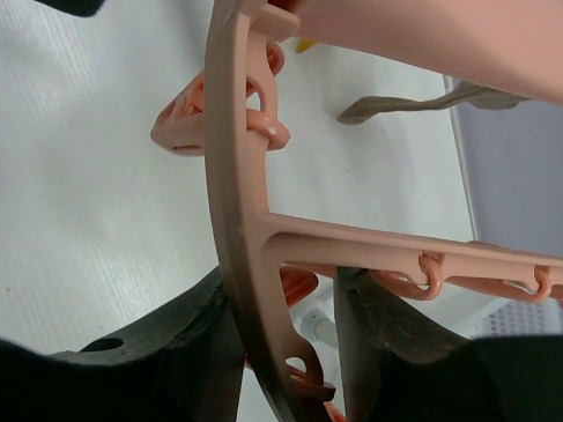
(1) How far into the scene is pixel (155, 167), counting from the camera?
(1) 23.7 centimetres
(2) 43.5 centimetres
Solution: 2
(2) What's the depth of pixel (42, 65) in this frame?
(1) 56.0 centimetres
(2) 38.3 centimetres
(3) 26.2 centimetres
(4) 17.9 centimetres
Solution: 2
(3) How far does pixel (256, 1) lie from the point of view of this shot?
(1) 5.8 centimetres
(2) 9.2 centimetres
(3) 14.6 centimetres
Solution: 2
